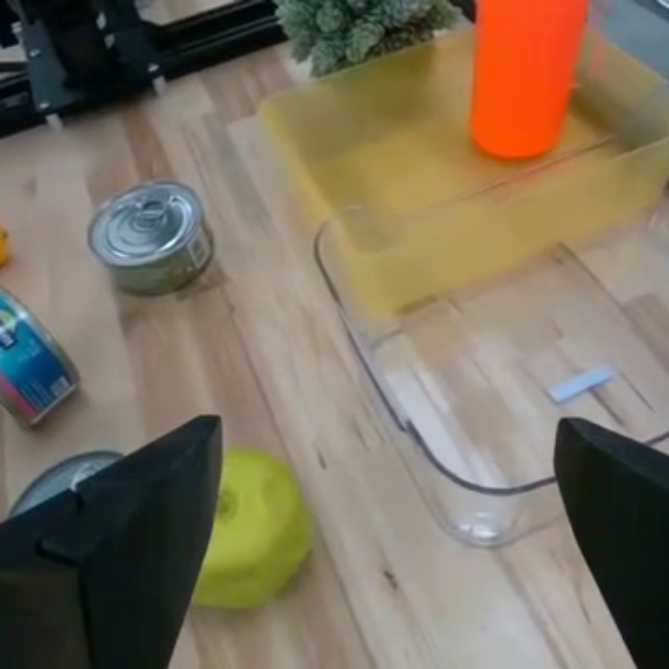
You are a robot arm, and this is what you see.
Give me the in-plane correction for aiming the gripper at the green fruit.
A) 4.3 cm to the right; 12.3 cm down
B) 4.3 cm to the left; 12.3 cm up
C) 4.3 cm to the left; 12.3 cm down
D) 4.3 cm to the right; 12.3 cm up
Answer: C
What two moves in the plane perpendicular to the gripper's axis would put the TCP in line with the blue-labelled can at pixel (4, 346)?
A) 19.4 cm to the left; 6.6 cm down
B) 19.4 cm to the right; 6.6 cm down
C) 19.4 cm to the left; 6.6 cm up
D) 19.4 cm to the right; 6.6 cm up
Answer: A
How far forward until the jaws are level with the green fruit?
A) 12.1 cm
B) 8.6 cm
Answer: A
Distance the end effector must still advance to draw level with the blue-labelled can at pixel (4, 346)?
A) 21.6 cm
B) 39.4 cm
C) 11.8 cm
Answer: A
